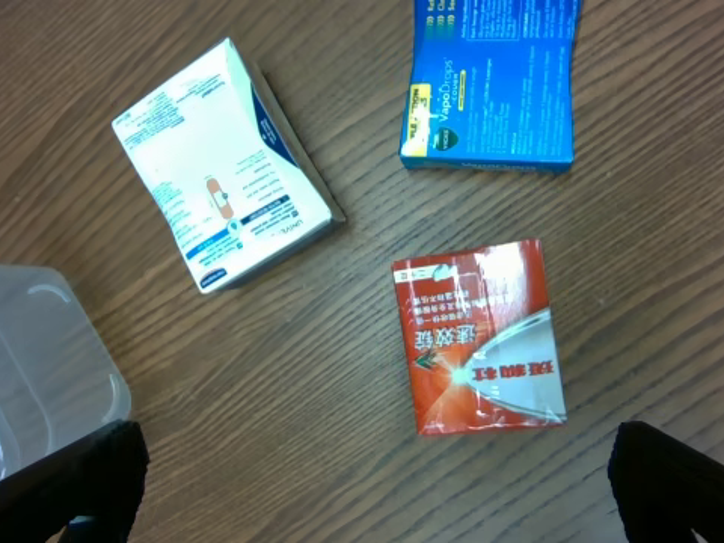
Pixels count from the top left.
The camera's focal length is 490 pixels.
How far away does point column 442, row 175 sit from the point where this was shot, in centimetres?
roughly 26.5 cm
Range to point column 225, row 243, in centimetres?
roughly 24.8 cm
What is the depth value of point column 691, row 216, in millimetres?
roughly 238 mm
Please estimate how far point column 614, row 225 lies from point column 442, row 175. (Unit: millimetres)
roughly 92 mm
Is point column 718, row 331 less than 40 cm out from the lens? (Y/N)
Y
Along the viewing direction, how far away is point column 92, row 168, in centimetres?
roughly 31.2 cm
